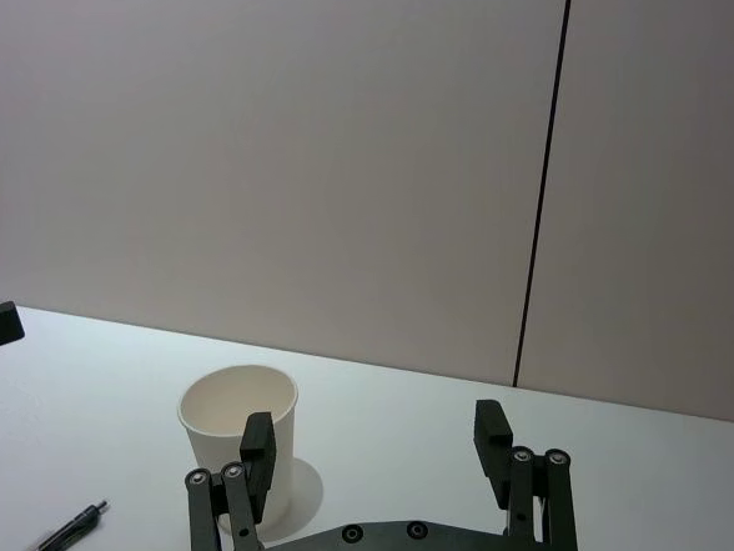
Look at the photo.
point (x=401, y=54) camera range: 53 centimetres
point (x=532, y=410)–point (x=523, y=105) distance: 35 centimetres
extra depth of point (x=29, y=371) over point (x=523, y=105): 12 centimetres
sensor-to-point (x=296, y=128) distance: 59 centimetres
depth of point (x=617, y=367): 59 centimetres
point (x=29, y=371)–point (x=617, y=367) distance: 74 centimetres
